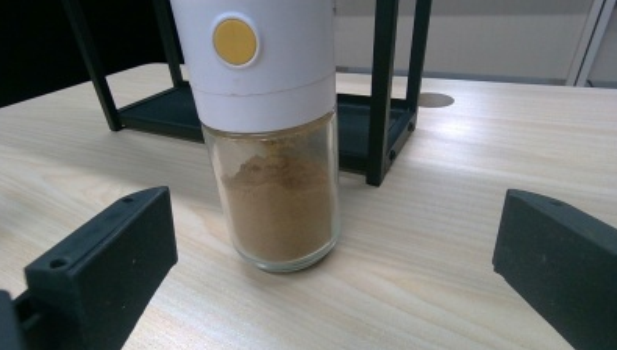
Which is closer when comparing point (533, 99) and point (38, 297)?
point (38, 297)

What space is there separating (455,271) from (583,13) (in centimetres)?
126.1

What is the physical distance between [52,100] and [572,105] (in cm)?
52.2

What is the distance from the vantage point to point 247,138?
0.355 feet

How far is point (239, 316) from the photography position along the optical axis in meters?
0.125

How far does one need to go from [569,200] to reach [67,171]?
1.008 feet

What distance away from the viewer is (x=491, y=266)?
140mm

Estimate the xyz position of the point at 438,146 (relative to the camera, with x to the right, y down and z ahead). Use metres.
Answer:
(0.088, -0.020, 0.234)

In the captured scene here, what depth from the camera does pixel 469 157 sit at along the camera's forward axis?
22.0 cm

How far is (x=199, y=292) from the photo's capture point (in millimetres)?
135

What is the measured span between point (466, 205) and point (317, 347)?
0.357ft

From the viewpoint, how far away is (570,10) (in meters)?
1.019

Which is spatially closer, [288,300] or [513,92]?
[288,300]

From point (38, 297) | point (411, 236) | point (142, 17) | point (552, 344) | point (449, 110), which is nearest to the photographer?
point (38, 297)

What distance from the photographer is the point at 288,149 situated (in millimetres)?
111

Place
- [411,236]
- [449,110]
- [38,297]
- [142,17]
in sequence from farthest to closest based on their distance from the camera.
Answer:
[142,17], [449,110], [411,236], [38,297]

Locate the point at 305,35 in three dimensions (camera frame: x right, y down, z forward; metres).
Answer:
(-0.001, -0.040, 0.097)

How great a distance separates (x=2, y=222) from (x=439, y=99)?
1.080 ft

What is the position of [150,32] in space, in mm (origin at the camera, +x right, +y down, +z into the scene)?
(-450, -408, 953)

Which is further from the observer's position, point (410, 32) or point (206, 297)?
point (410, 32)

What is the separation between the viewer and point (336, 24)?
1.319 meters

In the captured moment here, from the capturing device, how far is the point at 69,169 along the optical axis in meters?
0.231

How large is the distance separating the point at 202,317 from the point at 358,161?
0.116 meters
